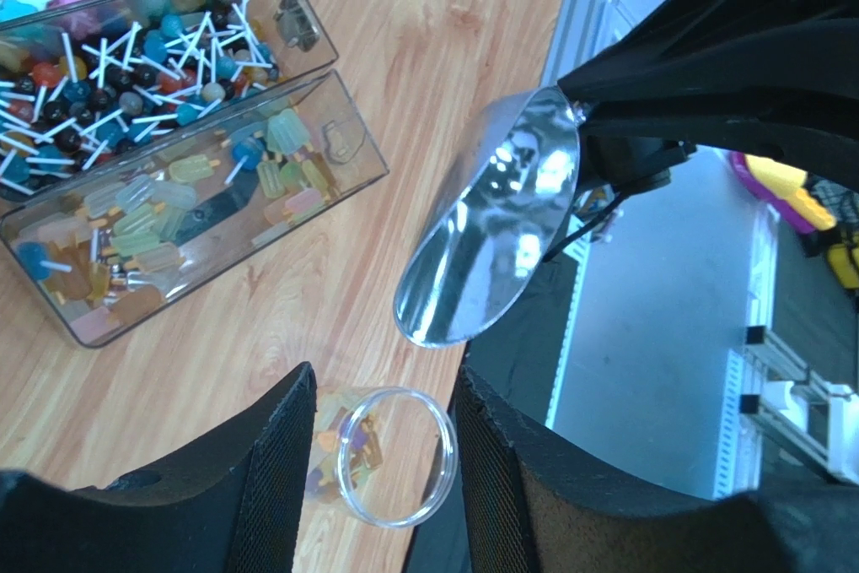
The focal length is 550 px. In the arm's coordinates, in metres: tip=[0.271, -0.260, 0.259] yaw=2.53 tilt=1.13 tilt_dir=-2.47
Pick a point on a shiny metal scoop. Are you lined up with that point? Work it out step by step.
Shiny metal scoop: pixel (504, 195)
Spot straight below the gripper: (184, 392)
Error right in the picture ≈ 0.052 m
Error up in the picture ≈ 0.066 m
Picture right, in the arm's axes = (cos(yaw), sin(yaw)) = (cos(2.53), sin(2.53)) = (-0.819, 0.574)
Picture up, in the arm's axes = (-sin(yaw), cos(yaw)) = (-0.574, -0.819)
Move = error right * picture right + error up * picture up = 0.052 * (-0.819, 0.574) + 0.066 * (-0.574, -0.819) = (-0.080, -0.024) m
New position = tip + move = (0.271, -0.260) + (-0.080, -0.024) = (0.191, -0.284) m
Distance to move = sqrt((-0.080)^2 + (-0.024)^2) = 0.084 m
Lined up (within 0.02 m)? 0.084 >= 0.02, so no
